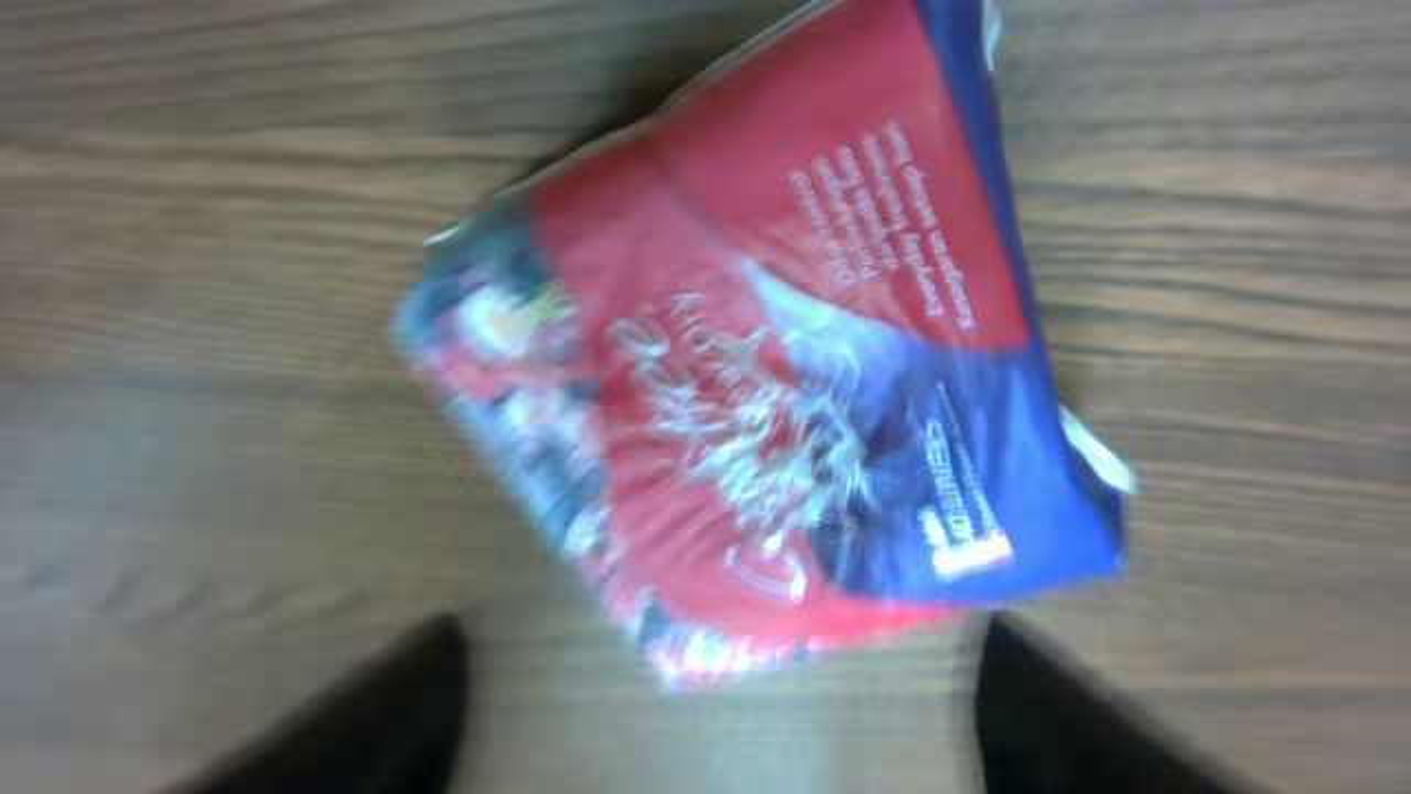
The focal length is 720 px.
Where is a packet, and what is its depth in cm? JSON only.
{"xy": [722, 338], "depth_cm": 13.3}
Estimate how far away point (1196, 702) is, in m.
0.243
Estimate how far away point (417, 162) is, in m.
0.182
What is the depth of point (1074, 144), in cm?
16.3
